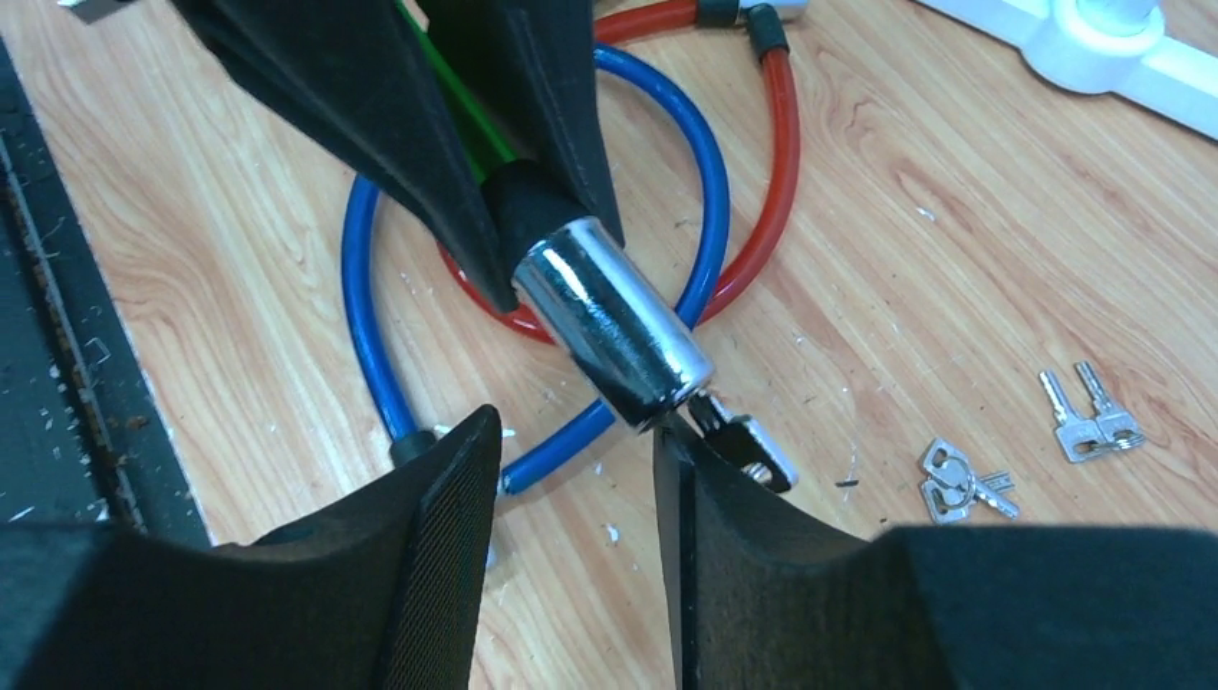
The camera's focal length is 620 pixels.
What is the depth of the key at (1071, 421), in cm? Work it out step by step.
Actual span ≈ 4.1 cm
Edges: (1043, 371), (1092, 459)
Span in pixels = √((1092 − 1043)² + (459 − 371)²) = 101 px
Depth = focal length × actual span ÷ span in pixels = 620 × 4.1 ÷ 101 = 25.2 cm
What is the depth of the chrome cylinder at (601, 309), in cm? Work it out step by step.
Actual span ≈ 4.0 cm
Edges: (543, 239), (679, 404)
Span in pixels = √((679 − 543)² + (404 − 239)²) = 214 px
Depth = focal length × actual span ÷ span in pixels = 620 × 4.0 ÷ 214 = 11.6 cm
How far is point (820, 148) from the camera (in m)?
0.318
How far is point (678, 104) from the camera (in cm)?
29.6
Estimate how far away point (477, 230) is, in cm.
11.5
